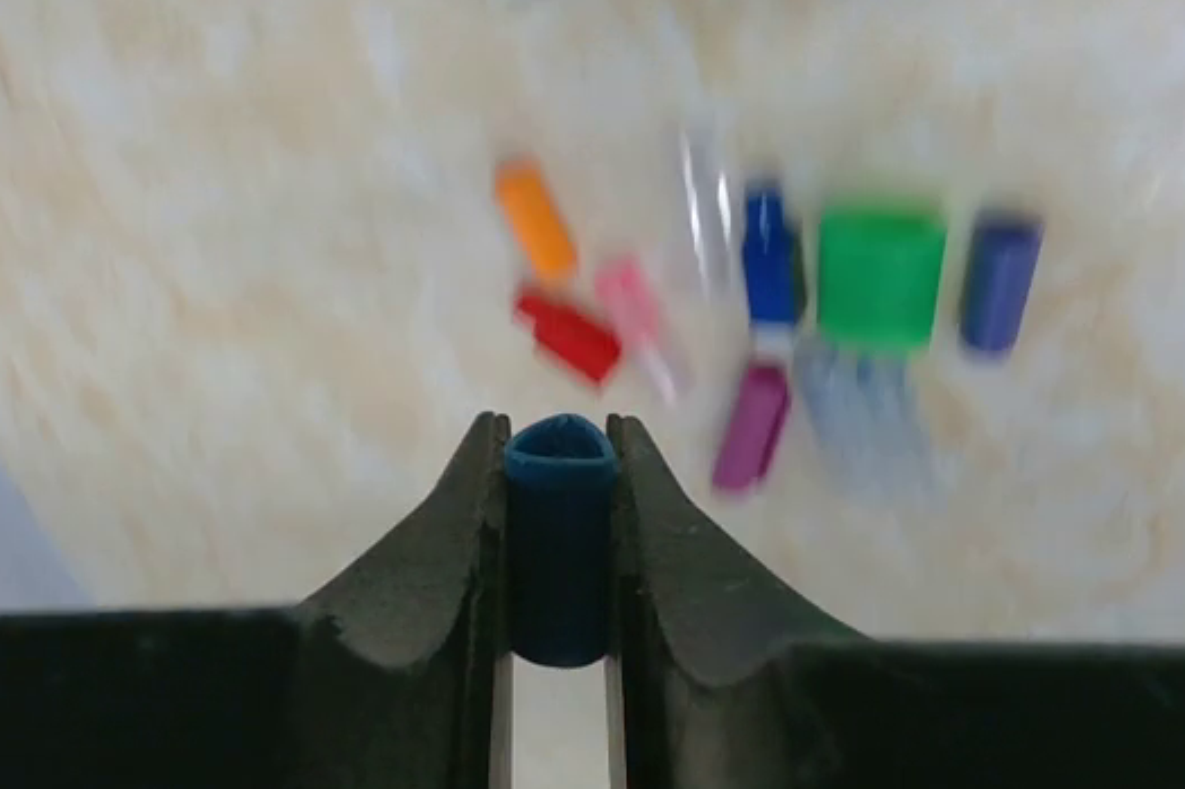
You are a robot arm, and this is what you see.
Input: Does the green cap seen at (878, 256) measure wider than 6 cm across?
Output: No.
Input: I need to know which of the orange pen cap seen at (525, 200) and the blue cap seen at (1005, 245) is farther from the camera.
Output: orange pen cap
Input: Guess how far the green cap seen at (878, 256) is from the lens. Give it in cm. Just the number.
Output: 20.9
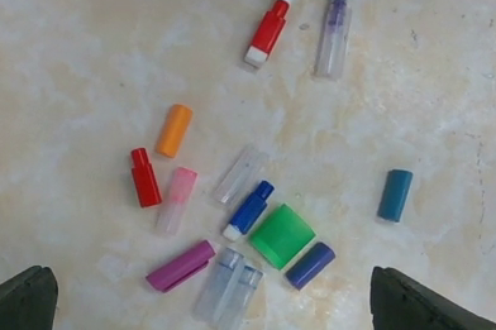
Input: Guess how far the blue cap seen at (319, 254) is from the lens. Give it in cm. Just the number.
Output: 32.0
